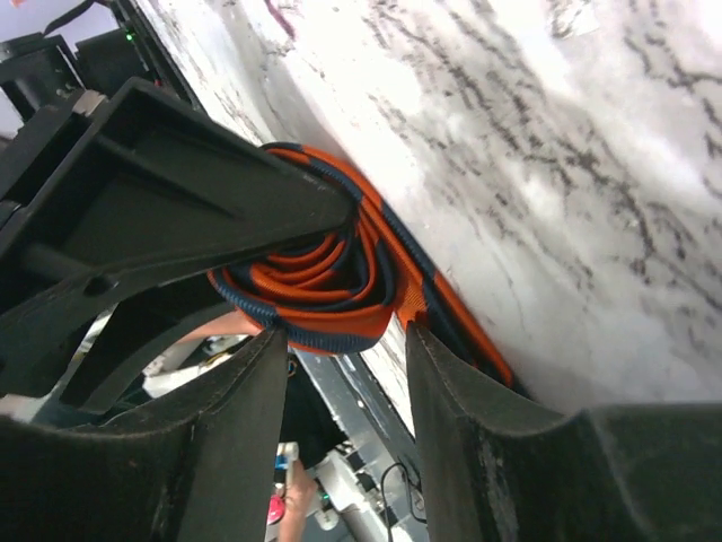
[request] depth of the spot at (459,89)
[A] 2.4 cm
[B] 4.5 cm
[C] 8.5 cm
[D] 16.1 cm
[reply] C
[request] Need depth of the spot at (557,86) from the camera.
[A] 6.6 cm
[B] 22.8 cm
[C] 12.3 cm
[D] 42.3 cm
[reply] A
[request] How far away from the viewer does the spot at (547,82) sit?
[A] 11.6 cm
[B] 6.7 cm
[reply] B
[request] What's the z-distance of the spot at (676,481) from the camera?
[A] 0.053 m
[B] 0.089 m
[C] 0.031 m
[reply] C
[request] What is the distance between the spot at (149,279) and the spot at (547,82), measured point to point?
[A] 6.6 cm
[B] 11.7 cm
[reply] B
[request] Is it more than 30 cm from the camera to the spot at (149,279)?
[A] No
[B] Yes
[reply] A
